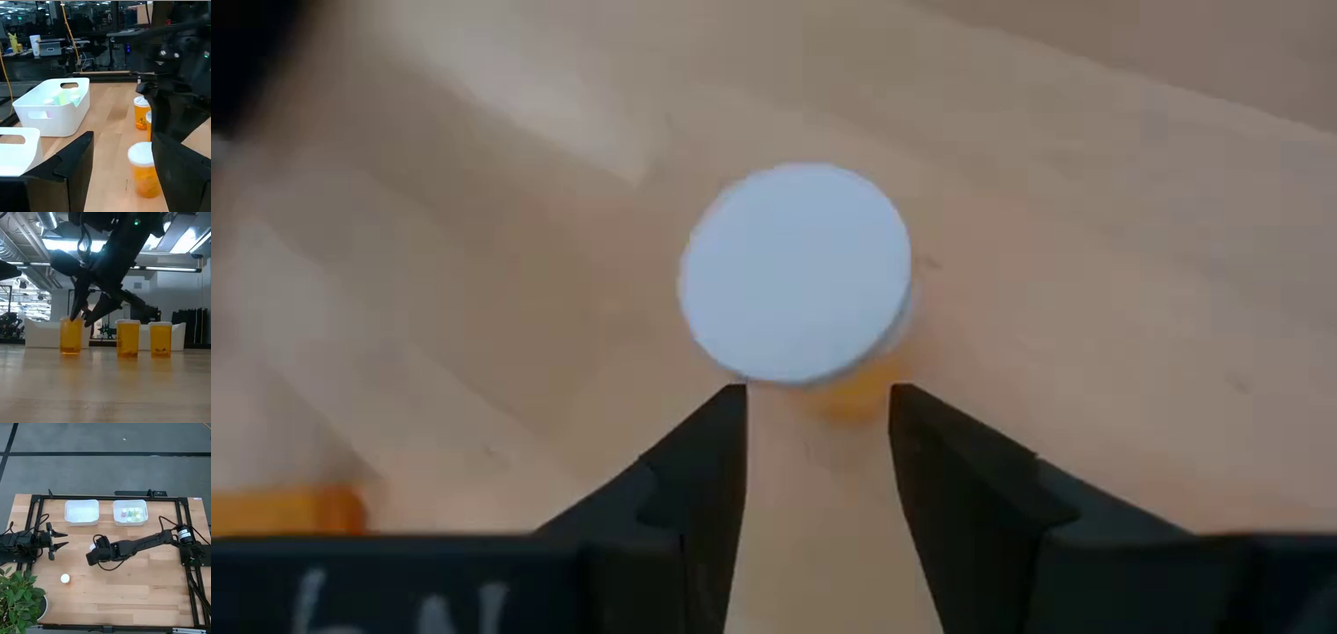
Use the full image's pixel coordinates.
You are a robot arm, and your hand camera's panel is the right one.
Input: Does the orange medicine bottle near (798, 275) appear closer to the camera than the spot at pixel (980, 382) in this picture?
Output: yes
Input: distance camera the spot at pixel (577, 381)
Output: around 19.3 cm
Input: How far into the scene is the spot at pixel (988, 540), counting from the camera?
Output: around 6.7 cm
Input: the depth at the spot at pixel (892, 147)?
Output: around 17.4 cm
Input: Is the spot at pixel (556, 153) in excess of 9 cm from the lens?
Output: yes
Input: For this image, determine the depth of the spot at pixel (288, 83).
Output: around 28.1 cm
